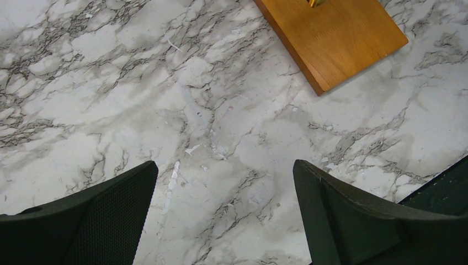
<question>does the marble at <224, 165> fall within 30 cm of gripper tips
(Y/N)</question>
<answer>Y.</answer>
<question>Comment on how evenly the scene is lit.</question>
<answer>The lighting is fairly soft and even, with the corners a bit darker.</answer>
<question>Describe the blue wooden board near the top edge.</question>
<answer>The board is orange-brown, not blue.</answer>
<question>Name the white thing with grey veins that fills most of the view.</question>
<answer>A marble-patterned surface.</answer>
